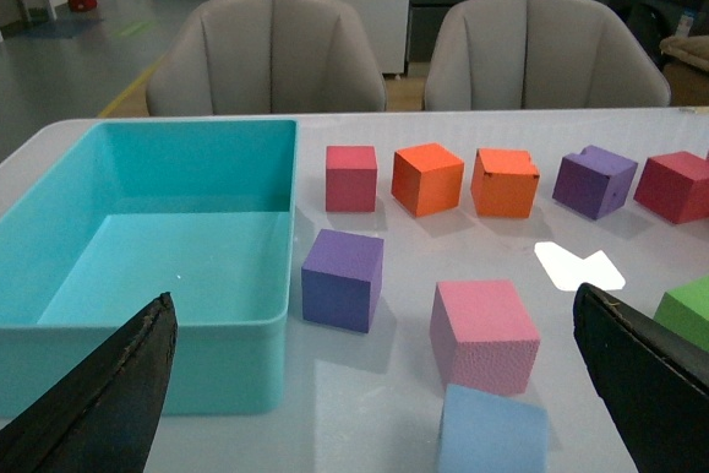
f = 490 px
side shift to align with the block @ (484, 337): right by 10.7 centimetres
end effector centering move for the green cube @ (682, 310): right by 26.5 centimetres and down by 19.2 centimetres
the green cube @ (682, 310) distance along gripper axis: 18.9 centimetres
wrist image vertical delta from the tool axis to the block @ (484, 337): down by 18.8 centimetres
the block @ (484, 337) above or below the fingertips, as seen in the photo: below
